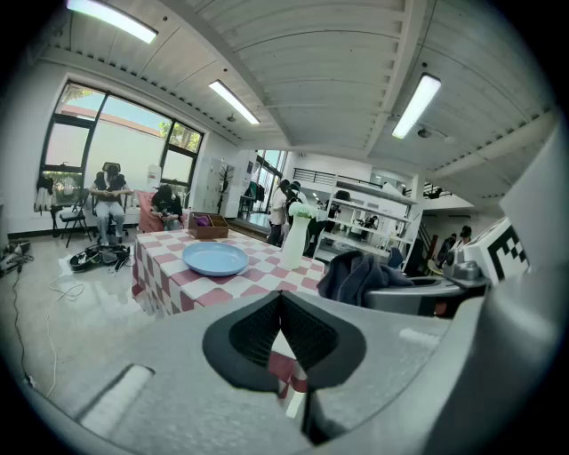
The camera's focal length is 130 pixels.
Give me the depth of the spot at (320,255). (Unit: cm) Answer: 291.4 cm
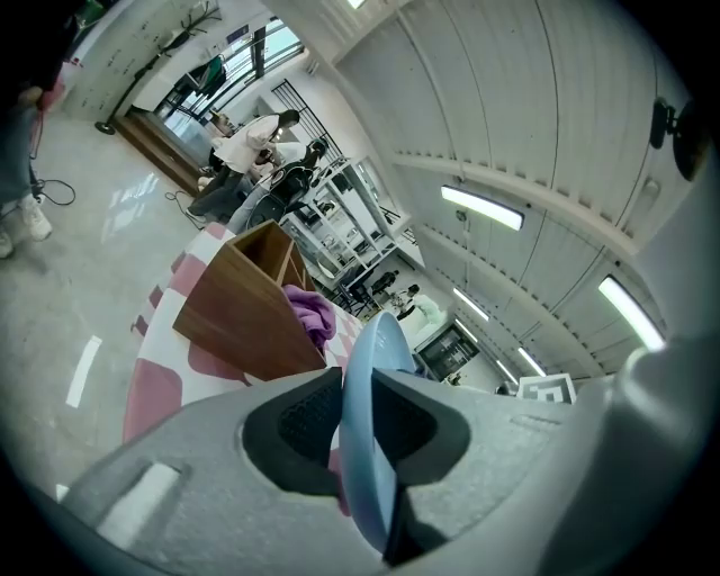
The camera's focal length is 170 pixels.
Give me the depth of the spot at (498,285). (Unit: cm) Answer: 271.7 cm
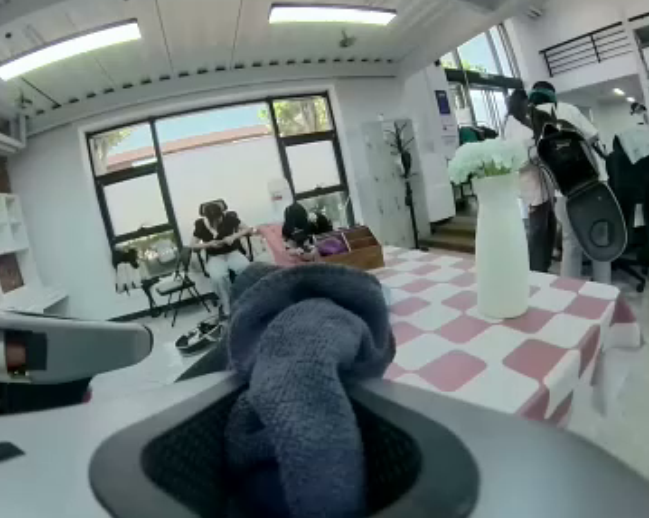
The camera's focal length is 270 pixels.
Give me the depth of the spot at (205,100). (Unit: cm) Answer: 307.8 cm
